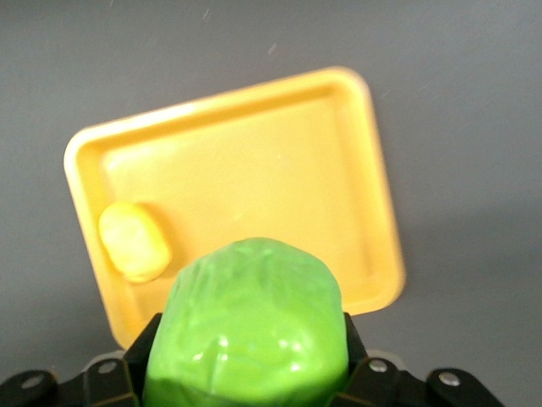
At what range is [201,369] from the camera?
12.0 centimetres

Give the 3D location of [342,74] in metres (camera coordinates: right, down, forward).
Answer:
(0.074, -0.134, 0.379)

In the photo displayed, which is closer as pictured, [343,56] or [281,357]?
[281,357]

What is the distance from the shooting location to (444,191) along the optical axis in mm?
415

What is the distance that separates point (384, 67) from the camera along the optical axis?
401mm

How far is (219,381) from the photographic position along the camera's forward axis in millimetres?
119

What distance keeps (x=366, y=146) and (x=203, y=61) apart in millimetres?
201

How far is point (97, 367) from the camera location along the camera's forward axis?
0.370 feet

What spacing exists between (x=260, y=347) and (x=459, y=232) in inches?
14.65

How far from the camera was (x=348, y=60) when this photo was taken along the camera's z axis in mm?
401

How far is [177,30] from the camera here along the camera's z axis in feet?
1.309

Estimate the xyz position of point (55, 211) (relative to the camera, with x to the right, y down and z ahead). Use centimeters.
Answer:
(-25.2, 0.9, 42.2)

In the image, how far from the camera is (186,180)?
0.414 meters

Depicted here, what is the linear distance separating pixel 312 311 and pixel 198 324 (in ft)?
0.134

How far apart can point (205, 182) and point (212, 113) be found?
7.7 cm

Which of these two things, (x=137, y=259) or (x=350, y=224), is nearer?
(x=137, y=259)

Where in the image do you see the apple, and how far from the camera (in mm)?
(246,330), 124 mm

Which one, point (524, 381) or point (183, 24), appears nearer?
point (183, 24)
